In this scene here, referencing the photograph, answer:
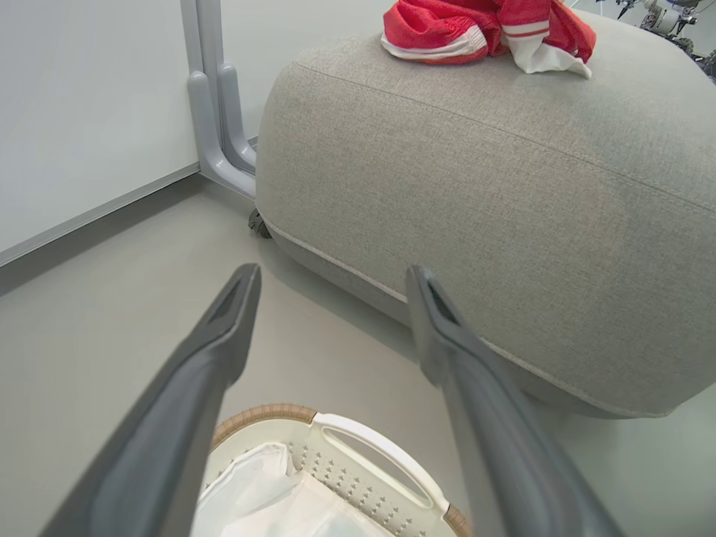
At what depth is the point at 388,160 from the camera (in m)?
0.36

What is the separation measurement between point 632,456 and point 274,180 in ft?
1.88

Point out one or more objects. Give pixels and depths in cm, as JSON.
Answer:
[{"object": "large grey fabric-upholstered seat cushion", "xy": [515, 208], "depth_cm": 33.1}, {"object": "red-and-white striped fabric jersey", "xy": [542, 57], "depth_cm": 37.1}, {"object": "white-striped hem", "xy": [453, 48], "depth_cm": 35.2}]

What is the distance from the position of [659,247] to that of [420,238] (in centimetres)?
19.3

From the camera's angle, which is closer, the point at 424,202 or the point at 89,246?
the point at 424,202

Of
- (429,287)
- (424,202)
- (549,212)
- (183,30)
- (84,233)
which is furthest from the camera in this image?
(84,233)

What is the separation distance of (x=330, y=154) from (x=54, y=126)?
14.45 inches

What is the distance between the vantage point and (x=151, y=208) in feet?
2.11

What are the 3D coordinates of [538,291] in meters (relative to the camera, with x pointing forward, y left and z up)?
(0.355, -0.167, -0.021)

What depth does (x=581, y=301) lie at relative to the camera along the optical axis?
1.123 ft

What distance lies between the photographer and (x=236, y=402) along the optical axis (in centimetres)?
43.0

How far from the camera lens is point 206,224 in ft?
2.11

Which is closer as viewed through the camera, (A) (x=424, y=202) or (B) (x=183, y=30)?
(A) (x=424, y=202)

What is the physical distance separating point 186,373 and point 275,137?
0.40m

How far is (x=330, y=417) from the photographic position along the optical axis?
0.28 metres

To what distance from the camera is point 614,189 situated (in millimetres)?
307

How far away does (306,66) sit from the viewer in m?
0.40

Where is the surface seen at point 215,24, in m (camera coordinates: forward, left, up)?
(0.553, 0.231, 0.398)
